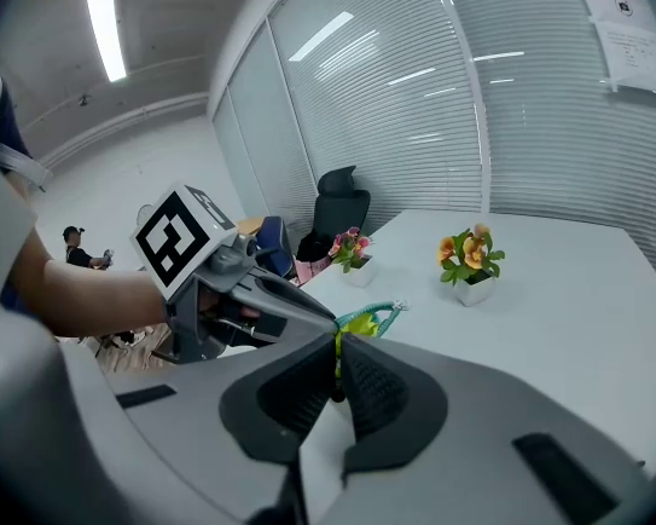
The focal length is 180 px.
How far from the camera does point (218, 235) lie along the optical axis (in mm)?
113

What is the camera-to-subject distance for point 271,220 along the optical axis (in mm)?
1353

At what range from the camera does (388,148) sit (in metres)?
0.77

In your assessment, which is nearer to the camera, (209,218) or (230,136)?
(209,218)

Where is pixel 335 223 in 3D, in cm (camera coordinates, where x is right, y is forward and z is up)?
(4.0, 100.3, 22.0)

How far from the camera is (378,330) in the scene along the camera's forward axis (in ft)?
0.57

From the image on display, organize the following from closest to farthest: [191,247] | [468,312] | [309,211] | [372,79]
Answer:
[191,247]
[468,312]
[372,79]
[309,211]

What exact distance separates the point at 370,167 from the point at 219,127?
2582mm

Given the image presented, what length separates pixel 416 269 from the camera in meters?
0.47

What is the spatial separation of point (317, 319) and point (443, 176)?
2.734ft

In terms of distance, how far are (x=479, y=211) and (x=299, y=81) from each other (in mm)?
1303

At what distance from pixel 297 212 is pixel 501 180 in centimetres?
154.3

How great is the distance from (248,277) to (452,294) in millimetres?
396

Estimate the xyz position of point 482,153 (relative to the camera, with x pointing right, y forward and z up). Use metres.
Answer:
(0.587, 0.485, 0.404)

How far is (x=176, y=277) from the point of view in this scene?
0.11m

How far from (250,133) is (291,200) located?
0.88 meters

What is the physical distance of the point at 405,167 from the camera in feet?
2.50

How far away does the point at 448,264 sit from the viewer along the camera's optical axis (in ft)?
0.97

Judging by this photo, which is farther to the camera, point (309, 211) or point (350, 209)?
point (309, 211)

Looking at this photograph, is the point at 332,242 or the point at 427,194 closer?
the point at 427,194

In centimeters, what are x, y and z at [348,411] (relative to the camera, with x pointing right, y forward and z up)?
(2.8, 23.5, -22.4)

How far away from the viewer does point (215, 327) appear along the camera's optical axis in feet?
0.52

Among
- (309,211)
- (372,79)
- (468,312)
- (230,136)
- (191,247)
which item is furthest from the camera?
(230,136)
